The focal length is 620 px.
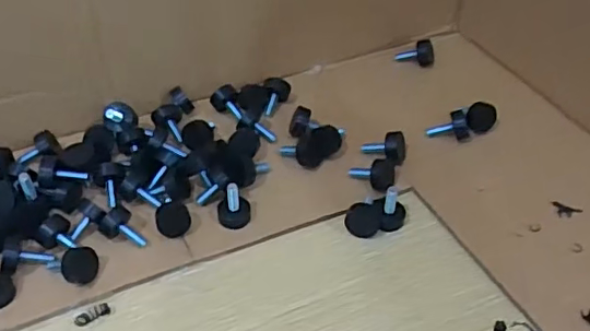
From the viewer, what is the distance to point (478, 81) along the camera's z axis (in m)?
0.591

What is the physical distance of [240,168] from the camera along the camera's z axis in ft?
1.537

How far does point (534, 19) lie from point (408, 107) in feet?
0.489

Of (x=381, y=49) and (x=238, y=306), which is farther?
(x=381, y=49)

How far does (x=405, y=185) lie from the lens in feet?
1.630

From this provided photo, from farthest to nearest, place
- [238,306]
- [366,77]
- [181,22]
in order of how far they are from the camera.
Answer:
[366,77], [181,22], [238,306]

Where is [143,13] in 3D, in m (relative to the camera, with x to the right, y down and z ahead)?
(-0.125, -0.125, 0.511)

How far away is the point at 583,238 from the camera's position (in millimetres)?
455

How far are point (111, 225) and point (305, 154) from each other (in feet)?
0.525

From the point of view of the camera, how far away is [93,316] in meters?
0.399

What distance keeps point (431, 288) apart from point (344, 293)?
5.9cm

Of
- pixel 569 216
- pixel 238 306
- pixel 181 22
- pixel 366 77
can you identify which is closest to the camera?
pixel 238 306

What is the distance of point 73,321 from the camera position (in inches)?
15.54

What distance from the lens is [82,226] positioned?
438 mm

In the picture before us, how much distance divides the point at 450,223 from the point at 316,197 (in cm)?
10.3

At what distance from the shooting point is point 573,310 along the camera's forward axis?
1.347ft

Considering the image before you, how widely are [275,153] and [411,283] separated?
0.158 meters

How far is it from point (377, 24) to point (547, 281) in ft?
0.978

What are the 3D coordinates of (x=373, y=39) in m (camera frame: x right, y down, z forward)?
(0.077, -0.123, 0.617)

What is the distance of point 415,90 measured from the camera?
1.918 ft

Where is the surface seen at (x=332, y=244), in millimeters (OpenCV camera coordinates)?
(27, 57, 449)

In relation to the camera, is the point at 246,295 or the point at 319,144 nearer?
the point at 246,295

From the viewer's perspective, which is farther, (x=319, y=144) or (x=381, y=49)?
(x=381, y=49)
